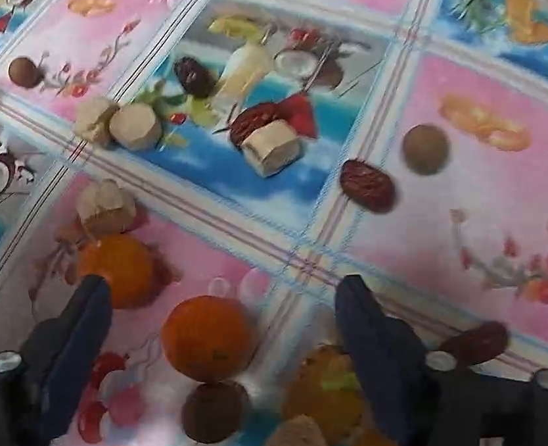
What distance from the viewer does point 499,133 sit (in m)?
0.190

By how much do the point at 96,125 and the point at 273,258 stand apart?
0.113 m

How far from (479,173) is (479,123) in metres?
0.029

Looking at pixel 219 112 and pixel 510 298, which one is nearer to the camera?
pixel 510 298

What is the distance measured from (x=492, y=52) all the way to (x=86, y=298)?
0.812ft

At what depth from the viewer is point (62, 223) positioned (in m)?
0.196

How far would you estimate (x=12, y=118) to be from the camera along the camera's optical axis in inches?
8.98

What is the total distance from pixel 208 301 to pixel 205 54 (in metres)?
0.150

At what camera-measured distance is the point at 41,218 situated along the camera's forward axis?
7.81 inches

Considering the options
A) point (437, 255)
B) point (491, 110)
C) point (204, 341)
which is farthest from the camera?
point (491, 110)

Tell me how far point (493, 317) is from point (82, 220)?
7.64 inches

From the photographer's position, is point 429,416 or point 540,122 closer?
point 429,416

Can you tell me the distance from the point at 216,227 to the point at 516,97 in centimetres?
18.3

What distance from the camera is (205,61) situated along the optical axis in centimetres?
22.5

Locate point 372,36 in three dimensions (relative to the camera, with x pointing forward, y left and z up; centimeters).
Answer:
(21.8, -6.1, 10.8)

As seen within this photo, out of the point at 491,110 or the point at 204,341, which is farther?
the point at 491,110

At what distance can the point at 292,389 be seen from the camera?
0.160 m

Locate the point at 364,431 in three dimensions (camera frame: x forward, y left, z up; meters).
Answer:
(0.151, -0.040, -0.087)

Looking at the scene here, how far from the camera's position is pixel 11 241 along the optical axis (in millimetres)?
195

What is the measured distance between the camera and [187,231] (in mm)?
190

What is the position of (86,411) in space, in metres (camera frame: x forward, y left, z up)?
(0.160, 0.083, -0.091)

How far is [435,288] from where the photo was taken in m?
0.170

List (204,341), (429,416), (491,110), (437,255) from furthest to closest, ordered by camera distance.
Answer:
1. (491,110)
2. (437,255)
3. (204,341)
4. (429,416)
